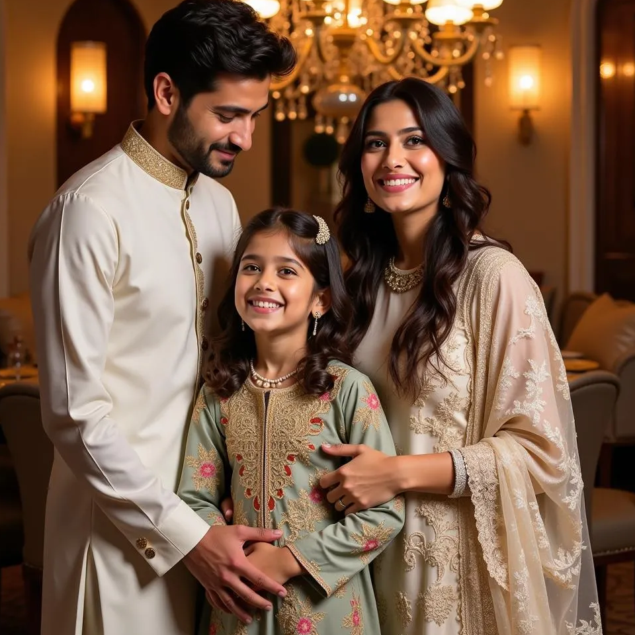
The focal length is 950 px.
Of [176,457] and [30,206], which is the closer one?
[176,457]

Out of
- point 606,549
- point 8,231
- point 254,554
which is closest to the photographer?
point 254,554

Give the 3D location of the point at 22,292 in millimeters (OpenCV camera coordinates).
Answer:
(-1822, -153, 5854)

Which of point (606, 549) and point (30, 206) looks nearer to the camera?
point (606, 549)

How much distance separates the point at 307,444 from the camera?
1.82 m

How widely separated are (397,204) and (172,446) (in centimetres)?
66

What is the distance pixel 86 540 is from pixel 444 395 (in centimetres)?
74

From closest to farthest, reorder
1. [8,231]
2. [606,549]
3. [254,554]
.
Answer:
1. [254,554]
2. [606,549]
3. [8,231]

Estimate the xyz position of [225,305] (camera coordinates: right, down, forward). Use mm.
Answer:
(-190, -25, 1970)

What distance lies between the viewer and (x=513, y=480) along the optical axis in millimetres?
1829

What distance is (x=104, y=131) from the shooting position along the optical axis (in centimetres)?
656

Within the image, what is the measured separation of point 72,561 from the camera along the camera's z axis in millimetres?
1826

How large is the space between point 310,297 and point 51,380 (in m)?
0.54

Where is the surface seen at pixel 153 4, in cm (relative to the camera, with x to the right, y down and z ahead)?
(-119, -227, 690)

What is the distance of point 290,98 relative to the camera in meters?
5.25

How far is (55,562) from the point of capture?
1.87 meters

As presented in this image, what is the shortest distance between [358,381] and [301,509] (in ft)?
0.88

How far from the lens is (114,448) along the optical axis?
1.69 metres

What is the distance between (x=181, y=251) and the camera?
1.90 meters

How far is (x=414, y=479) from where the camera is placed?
1772 mm

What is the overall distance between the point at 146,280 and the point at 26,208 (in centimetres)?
448

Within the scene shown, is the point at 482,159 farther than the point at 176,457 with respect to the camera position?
Yes

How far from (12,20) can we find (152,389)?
470 centimetres
